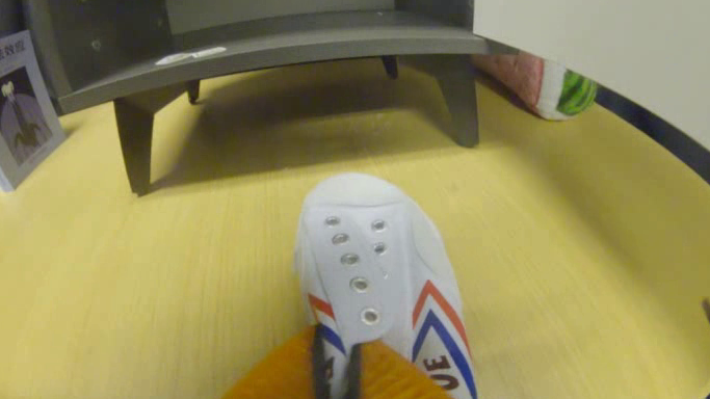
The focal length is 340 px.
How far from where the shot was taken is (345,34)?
0.766 ft

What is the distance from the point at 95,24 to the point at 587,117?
606mm

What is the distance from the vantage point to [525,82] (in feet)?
1.232

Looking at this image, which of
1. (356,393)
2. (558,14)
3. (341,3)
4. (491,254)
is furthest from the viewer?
(341,3)

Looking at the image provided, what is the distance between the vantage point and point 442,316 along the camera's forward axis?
14.1cm

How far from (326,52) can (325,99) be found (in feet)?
0.686

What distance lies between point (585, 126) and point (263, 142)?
41.2cm

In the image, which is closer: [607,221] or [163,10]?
[607,221]

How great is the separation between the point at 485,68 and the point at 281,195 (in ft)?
1.332

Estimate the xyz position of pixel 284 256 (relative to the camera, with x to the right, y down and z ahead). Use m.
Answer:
(-0.047, 0.043, 0.219)

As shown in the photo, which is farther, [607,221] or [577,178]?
[577,178]

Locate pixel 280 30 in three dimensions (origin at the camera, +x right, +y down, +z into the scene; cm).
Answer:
(-6.9, -18.2, 27.8)

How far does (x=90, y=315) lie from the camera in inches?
6.72

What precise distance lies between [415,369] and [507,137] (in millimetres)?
310

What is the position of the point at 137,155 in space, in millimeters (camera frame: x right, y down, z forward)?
(-200, -48, 267)

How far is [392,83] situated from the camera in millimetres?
465

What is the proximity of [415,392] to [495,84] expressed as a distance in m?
0.510

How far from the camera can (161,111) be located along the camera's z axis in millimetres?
432

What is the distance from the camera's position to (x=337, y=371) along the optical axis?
119 mm

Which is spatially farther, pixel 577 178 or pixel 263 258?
pixel 577 178

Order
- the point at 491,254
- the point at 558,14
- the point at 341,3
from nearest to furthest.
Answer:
the point at 558,14
the point at 491,254
the point at 341,3

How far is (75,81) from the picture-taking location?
0.185 metres

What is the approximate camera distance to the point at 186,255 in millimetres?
219
